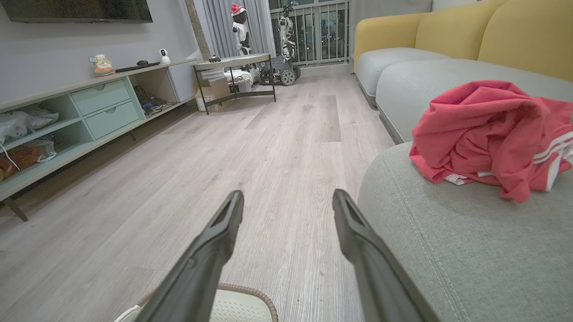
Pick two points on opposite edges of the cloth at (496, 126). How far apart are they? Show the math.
True size ≈ 14.0 cm
Edge pixels: (484, 182), (507, 81)
Size in pixels = √((507 − 484)² + (182 − 81)²) = 104 px
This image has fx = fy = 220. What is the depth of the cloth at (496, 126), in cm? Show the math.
Distance from the camera = focal length × true size ÷ size in pixels = 220 × 14.0 ÷ 104 = 29.6 cm
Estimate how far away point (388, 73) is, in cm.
143.0
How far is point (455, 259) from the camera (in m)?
0.26
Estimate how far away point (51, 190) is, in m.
1.31
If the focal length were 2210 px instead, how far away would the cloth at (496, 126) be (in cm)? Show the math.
Distance from the camera = focal length × true size ÷ size in pixels = 2210 × 14.0 ÷ 104 = 297.5 cm
